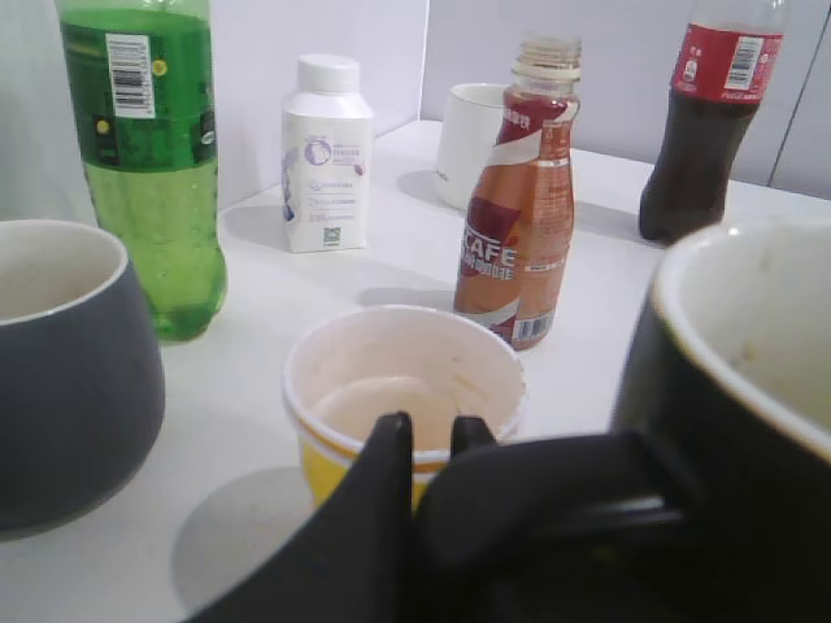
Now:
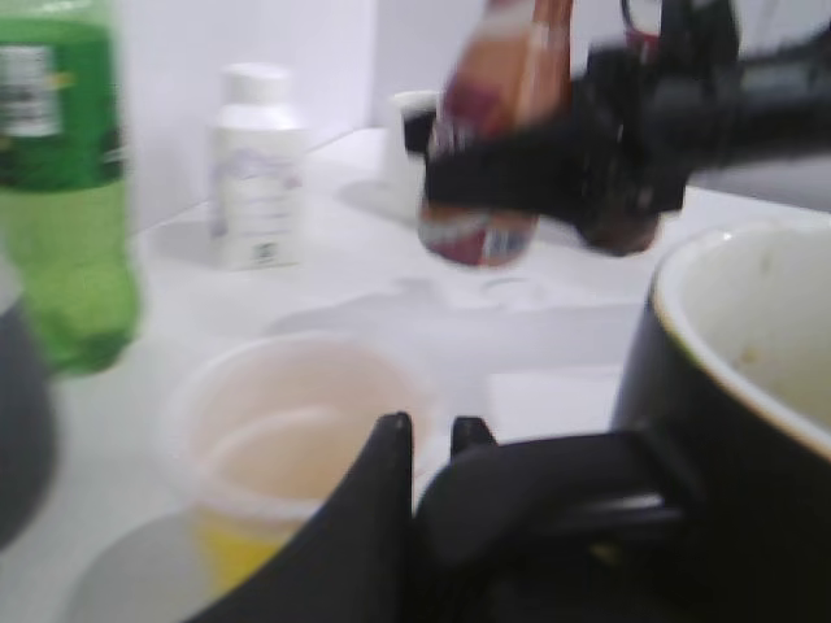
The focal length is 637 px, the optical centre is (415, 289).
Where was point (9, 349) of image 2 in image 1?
[125, 310]
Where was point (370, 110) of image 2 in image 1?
[426, 103]
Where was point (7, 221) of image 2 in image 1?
[110, 198]
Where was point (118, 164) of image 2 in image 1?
[211, 146]
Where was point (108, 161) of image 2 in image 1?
[205, 143]
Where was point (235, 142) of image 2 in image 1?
[308, 129]
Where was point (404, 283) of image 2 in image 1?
hidden
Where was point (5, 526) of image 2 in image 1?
[116, 471]
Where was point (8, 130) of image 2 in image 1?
[110, 113]
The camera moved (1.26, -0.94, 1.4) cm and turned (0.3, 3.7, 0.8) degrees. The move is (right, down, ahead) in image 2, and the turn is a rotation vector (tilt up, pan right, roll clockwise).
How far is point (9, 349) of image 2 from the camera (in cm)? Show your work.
Same point in image 1: (125, 310)
Lens distortion: small
With the camera's turn undone = (125, 310) rotated by (-0.3, -3.7, -0.8) degrees = (74, 319)
Shift in x = 74 − 9 = 65 px
Pixels from centre = 74 − 415 = -341 px
Depth = (focal length × move right − pixels from centre × move ahead) / shift = (637 × 1.26 − (-341) × 1.4) / 65 = (802.62 − (-477.4)) / 65 = 1280.02 / 65 = 19.7 cm
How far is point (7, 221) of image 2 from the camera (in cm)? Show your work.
Same point in image 1: (110, 198)
Lens distortion: small
With the camera's turn undone = (110, 198) rotated by (-0.3, -3.7, -0.8) degrees = (57, 203)
Shift in x = 57 − 7 = 50 px
Pixels from centre = 57 − 415 = -358 px
Depth = (focal length × move right − pixels from centre × move ahead) / shift = (637 × 1.26 − (-358) × 1.4) / 50 = (802.62 − (-501.2)) / 50 = 1303.82 / 50 = 26.1 cm
